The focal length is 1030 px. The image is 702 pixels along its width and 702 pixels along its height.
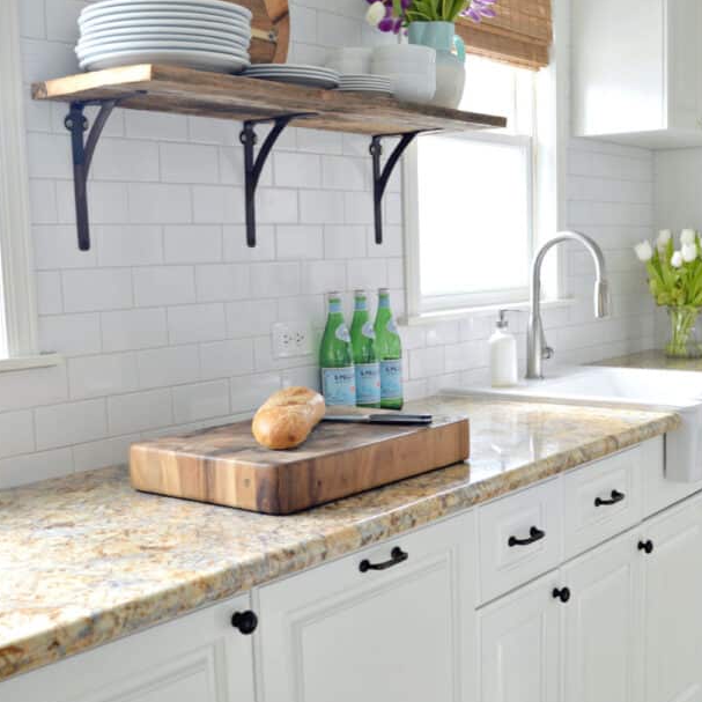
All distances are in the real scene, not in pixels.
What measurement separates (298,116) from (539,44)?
155 cm

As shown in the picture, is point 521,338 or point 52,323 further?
point 521,338

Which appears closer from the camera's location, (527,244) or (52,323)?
(52,323)

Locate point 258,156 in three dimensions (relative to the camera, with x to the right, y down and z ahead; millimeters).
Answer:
(-214, -450, 2381)

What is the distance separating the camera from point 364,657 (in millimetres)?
1710

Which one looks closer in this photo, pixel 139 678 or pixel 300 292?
pixel 139 678

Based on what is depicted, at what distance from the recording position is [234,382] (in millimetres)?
2413

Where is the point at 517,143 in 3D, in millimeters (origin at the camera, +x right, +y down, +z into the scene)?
(574, -714, 3531)

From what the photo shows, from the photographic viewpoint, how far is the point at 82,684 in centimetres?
127

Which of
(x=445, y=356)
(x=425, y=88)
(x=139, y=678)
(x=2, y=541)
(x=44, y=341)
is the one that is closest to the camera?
(x=139, y=678)

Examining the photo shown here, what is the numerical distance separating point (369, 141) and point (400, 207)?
0.73 ft

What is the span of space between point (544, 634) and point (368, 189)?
1258mm

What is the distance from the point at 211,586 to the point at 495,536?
0.78 m

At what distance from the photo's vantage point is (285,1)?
247 cm

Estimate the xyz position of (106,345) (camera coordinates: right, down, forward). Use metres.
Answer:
(-0.51, -0.01, 2.14)

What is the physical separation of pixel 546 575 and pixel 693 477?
25.5 inches

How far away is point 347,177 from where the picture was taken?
2721 mm

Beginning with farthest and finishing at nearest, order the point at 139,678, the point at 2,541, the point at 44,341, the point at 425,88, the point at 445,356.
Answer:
1. the point at 445,356
2. the point at 425,88
3. the point at 44,341
4. the point at 2,541
5. the point at 139,678

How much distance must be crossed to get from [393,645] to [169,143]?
116 cm

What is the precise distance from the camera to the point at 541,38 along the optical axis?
3500 millimetres

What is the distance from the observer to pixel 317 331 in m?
2.63

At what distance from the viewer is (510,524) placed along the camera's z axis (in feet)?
6.75

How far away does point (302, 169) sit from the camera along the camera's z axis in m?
2.58
